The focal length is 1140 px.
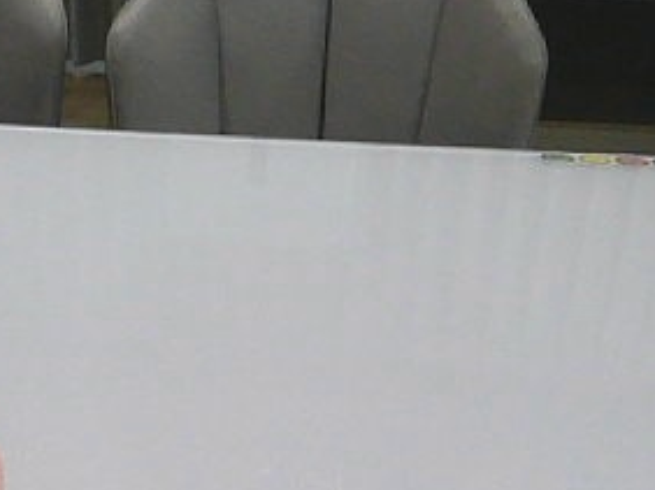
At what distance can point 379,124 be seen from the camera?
1330 mm

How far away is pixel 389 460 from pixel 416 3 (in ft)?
2.955

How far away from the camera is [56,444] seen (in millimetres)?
474

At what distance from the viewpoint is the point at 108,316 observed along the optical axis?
1.951 feet

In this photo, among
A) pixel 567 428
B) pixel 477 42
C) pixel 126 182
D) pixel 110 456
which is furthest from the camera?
pixel 477 42

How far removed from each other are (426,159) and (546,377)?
1.133 ft

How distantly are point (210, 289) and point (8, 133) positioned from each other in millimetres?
334

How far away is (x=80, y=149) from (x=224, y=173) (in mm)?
120

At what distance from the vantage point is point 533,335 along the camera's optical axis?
2.002 feet

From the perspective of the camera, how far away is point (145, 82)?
1241mm

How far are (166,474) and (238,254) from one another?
9.53 inches

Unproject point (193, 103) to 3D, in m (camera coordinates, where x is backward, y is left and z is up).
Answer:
(-1.289, 0.151, 0.160)

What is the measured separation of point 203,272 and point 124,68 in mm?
628

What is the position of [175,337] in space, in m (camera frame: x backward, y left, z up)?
(-0.577, 0.077, -0.047)

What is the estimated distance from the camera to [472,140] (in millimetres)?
1264

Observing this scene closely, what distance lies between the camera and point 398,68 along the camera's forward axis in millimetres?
1317

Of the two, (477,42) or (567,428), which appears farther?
(477,42)

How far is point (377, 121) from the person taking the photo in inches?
52.38

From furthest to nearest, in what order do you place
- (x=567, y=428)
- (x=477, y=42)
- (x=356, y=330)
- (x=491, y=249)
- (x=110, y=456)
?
(x=477, y=42) → (x=491, y=249) → (x=356, y=330) → (x=567, y=428) → (x=110, y=456)

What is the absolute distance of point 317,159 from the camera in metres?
0.869

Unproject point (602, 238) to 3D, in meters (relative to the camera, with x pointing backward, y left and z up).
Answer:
(-0.748, -0.174, 0.004)

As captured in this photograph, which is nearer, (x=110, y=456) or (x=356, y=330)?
(x=110, y=456)

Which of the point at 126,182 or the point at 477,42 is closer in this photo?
the point at 126,182
